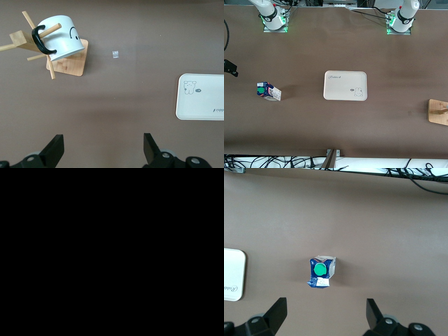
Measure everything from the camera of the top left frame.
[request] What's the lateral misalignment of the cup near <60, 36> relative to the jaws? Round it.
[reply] left by 11 centimetres
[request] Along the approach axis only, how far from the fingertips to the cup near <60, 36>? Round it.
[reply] 16 centimetres
